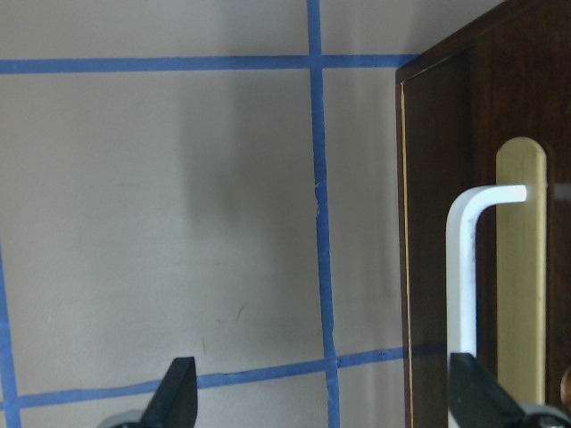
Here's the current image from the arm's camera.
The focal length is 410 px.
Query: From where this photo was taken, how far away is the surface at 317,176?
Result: The surface at 317,176 sits about 32.7 cm away.
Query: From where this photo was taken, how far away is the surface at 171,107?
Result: The surface at 171,107 sits about 30.6 cm away.
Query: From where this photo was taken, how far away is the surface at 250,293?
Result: The surface at 250,293 sits about 32.6 cm away.
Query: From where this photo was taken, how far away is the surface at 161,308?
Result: The surface at 161,308 sits about 31.7 cm away.
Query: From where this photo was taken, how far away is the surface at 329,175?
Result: The surface at 329,175 sits about 32.9 cm away.
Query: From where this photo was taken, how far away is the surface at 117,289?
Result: The surface at 117,289 sits about 31.0 cm away.
